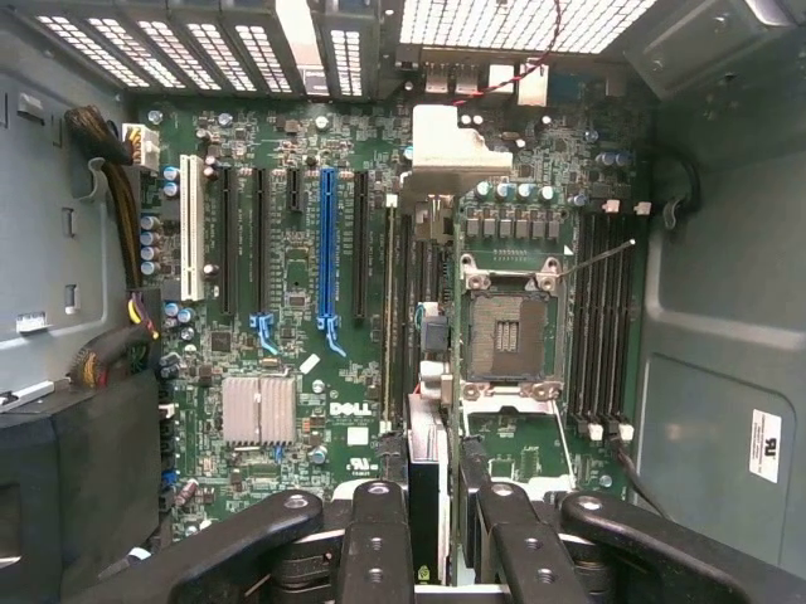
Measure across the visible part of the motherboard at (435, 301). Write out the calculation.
Actual span ≈ 30.7 cm
Opposite edges: (162, 318), (640, 290)
Apparent span = √((640 − 162)² + (318 − 290)²) = 479 px
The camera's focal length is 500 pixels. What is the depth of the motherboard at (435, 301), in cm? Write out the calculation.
Distance = focal length × actual span ÷ apparent span = 500 × 30.7 ÷ 479 = 32.0 cm
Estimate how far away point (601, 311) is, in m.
0.33
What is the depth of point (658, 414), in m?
0.31
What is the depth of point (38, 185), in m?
0.22
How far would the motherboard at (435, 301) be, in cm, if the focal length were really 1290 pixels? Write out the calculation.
Distance = focal length × actual span ÷ apparent span = 1290 × 30.7 ÷ 479 = 82.7 cm
